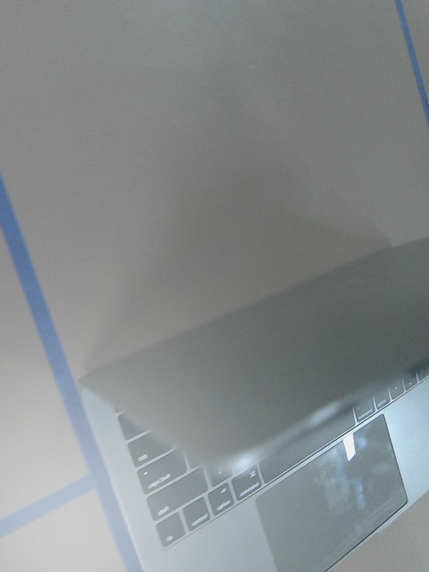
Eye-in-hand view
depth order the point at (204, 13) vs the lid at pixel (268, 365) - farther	point at (204, 13)
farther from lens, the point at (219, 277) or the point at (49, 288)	point at (219, 277)
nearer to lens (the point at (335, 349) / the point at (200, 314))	point at (335, 349)
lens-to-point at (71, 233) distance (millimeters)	257
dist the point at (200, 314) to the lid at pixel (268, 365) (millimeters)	113
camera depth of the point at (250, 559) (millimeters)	285
